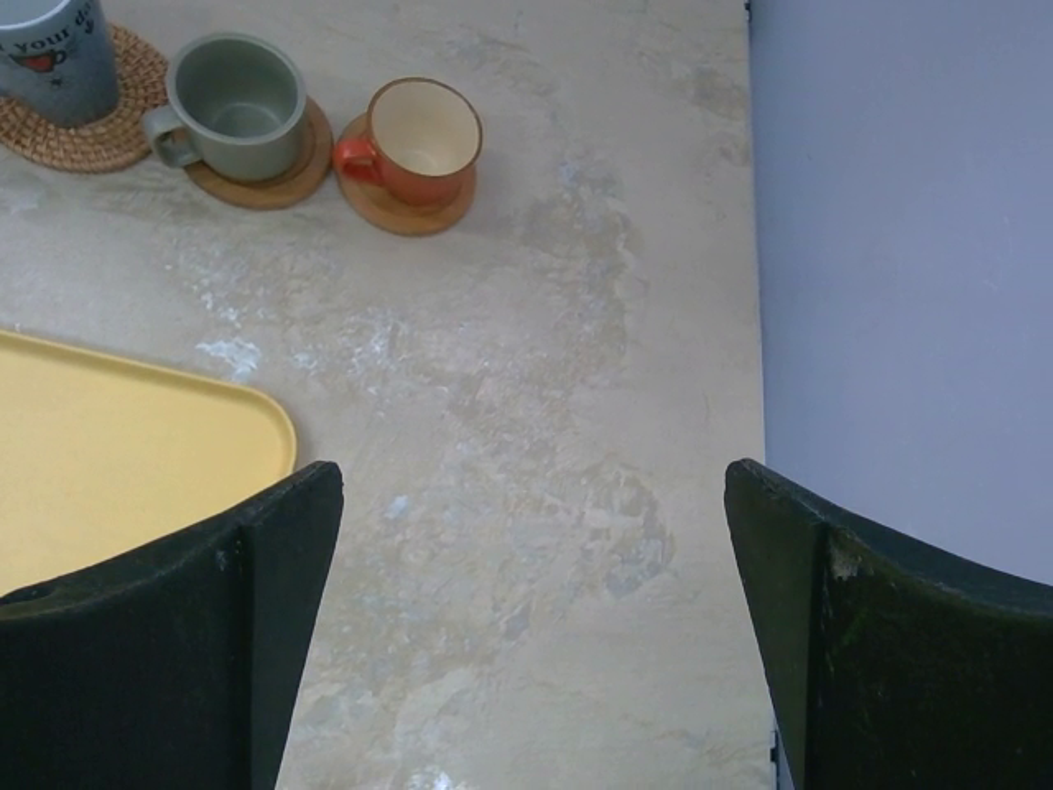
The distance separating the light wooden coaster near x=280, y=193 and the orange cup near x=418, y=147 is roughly 8.7 centimeters.
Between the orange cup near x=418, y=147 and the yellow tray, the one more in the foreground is the yellow tray.
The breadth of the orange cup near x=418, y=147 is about 6.2 centimeters.
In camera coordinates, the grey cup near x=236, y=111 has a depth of 37.6 centimeters.
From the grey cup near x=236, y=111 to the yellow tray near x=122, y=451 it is 20.5 centimeters.
